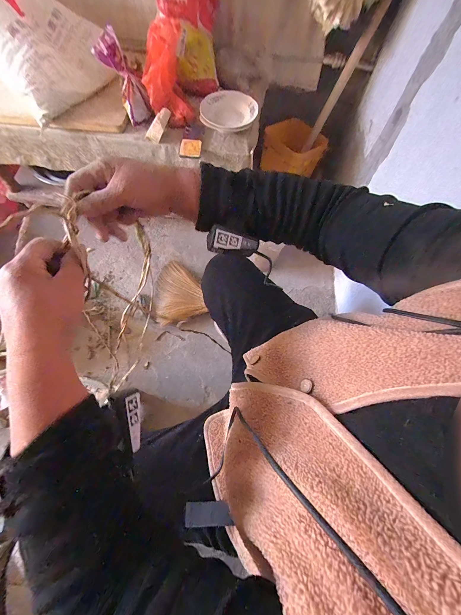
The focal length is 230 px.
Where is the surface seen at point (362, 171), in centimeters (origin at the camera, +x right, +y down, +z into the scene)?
(51.2, -52.6, 90.9)

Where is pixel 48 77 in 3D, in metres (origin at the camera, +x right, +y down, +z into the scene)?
(-0.663, -0.836, 0.853)

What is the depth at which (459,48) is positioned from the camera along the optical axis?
0.504 metres

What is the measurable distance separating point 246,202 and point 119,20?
5.060 ft

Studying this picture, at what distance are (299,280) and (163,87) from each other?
3.109ft

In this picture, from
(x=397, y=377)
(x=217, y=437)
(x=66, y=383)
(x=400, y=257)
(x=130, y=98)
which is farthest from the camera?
(x=130, y=98)

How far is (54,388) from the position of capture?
21.6 cm

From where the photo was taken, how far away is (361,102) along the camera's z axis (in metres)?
1.110

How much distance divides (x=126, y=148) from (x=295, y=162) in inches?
29.86

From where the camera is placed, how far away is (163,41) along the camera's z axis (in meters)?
0.815

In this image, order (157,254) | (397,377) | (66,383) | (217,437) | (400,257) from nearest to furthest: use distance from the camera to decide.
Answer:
(397,377) → (66,383) → (400,257) → (217,437) → (157,254)

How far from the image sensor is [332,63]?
1.121 m

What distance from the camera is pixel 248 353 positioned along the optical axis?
48.9 cm

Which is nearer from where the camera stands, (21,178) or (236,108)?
(236,108)

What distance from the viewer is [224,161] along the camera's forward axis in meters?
0.886

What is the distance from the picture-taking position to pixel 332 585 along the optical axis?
131 millimetres

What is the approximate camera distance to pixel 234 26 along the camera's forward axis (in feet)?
3.526

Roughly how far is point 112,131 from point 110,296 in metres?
0.668

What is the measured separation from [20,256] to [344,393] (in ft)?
1.131

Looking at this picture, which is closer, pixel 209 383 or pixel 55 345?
pixel 55 345

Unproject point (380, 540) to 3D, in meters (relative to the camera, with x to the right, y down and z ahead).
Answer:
(0.085, 0.132, 0.133)

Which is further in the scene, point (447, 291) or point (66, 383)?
point (66, 383)

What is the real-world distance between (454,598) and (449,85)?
930mm
